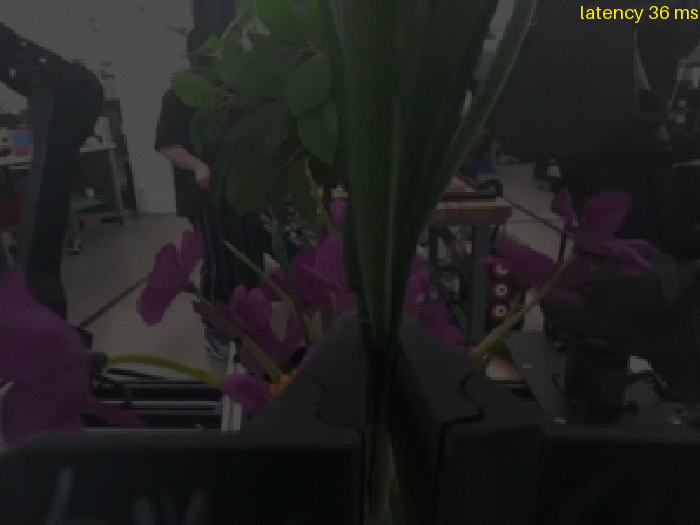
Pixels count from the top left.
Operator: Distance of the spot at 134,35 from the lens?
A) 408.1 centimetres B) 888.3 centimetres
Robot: A)
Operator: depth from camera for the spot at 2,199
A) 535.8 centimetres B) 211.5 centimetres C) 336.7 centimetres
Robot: C)
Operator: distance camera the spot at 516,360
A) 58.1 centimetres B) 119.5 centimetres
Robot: A)
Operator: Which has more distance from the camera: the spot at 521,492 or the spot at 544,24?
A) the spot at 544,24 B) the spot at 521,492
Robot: A)
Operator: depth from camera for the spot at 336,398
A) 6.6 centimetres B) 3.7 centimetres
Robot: A)
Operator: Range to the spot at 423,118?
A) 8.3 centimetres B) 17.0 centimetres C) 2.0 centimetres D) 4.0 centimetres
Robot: A)
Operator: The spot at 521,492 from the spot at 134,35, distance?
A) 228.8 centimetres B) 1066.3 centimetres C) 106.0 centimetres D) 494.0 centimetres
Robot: D)
